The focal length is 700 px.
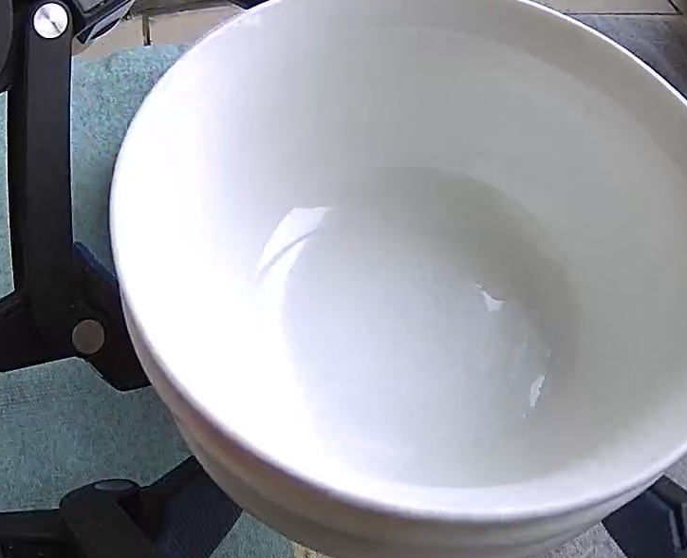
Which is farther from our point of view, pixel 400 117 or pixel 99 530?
pixel 400 117

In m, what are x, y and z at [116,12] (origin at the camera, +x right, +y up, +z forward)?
(-0.047, 0.054, 0.132)

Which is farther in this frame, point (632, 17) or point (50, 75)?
point (632, 17)

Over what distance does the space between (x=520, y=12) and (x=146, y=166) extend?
6.8 centimetres

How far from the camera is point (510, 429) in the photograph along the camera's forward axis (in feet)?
0.366

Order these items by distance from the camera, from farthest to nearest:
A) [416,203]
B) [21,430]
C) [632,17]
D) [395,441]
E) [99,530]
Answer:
[632,17], [21,430], [416,203], [395,441], [99,530]

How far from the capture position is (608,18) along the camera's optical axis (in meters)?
0.412

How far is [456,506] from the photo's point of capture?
69mm

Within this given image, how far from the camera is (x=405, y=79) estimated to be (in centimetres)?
12.5

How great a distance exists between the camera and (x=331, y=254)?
12.9 cm

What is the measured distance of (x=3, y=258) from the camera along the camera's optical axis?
10.84 inches

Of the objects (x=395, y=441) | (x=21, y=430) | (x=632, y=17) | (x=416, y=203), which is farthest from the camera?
(x=632, y=17)

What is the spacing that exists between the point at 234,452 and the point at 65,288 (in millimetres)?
66

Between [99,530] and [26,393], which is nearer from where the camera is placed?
[99,530]

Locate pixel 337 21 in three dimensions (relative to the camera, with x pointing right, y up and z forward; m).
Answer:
(-0.002, 0.046, 0.120)

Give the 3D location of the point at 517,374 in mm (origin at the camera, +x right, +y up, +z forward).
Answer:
(29, -16, 117)

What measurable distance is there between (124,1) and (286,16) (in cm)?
3.9

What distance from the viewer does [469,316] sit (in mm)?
123

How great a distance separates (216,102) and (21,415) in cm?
17.9

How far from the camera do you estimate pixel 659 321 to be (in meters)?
0.102

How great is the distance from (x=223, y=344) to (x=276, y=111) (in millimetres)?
41

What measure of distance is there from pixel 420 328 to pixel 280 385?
2.6 centimetres

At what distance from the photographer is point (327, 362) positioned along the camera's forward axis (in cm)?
11.9
